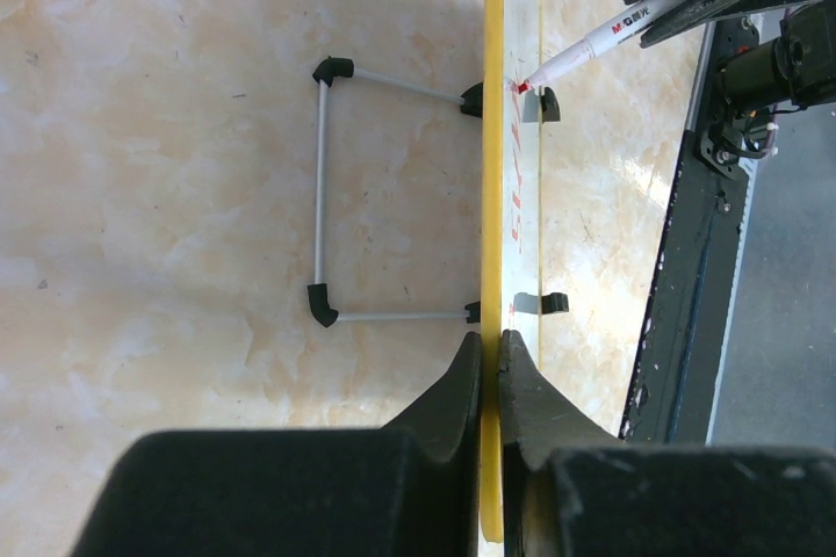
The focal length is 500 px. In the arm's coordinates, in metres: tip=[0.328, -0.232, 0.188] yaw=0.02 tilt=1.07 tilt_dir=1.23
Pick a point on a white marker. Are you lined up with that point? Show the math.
White marker: at (585, 49)
Where the gripper would land if lowered vertically: (334, 336)
Error right in the picture: about 0.051 m
Error up in the picture: about 0.115 m
Picture right, in the arm's axes = (cos(yaw), sin(yaw)) = (cos(0.02), sin(0.02)) = (1.000, 0.020)
Picture up, in the arm's axes = (-sin(yaw), cos(yaw)) = (-0.020, 1.000)
Move = error right * picture right + error up * picture up = 0.051 * (1.000, 0.020) + 0.115 * (-0.020, 1.000) = (0.049, 0.116) m
Goal = tip + move = (0.328, -0.232) + (0.049, 0.116) = (0.377, -0.116) m
Distance to move = sqrt(0.049^2 + 0.116^2) = 0.126 m
Lined up (within 0.02 m)? 0.126 >= 0.02, so no
